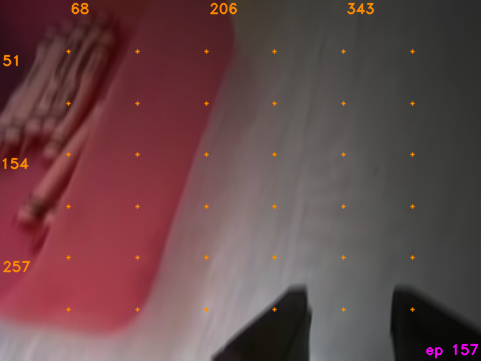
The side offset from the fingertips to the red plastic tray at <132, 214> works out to 73 millimeters left.
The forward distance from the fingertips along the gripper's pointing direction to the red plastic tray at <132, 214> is 60 millimeters.
